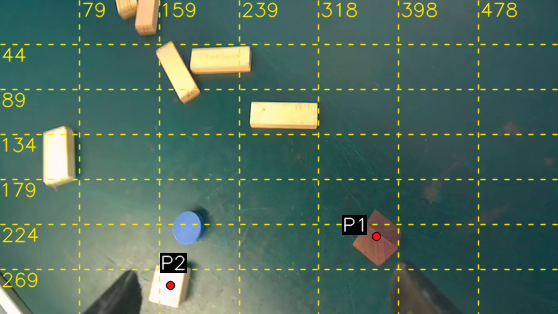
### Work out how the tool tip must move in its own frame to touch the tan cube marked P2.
3.0 in to the left, 6.3 in down, 4.4 in forward

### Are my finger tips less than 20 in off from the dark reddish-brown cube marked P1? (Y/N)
Y

